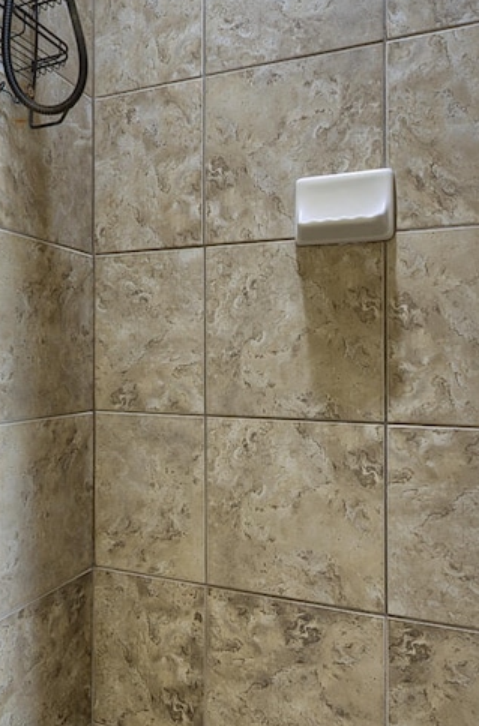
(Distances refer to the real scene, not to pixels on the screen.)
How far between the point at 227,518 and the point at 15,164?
0.78 meters

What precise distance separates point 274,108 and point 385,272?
0.38m

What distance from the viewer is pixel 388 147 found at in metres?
1.19

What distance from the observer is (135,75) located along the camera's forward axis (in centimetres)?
135

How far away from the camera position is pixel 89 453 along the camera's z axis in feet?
4.46

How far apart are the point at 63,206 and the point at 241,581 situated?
0.82 metres

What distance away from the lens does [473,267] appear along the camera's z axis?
3.77 ft

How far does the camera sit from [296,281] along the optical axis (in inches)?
48.9

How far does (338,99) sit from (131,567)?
3.29ft

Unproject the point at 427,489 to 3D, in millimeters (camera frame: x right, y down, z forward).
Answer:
(312, 217, 1168)

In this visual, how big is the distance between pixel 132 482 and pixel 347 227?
66 cm

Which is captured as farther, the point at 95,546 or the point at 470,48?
the point at 95,546

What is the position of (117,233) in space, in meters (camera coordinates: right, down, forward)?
(-0.26, -0.28, 1.36)

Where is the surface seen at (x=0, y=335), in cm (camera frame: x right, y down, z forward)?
(-41, -5, 108)

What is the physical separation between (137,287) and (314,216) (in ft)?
1.29

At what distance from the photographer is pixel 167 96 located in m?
1.33

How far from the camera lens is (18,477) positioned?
1.13 m

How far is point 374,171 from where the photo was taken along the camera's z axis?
3.83 ft

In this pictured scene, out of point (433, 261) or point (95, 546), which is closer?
point (433, 261)

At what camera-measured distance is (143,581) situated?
52.8 inches
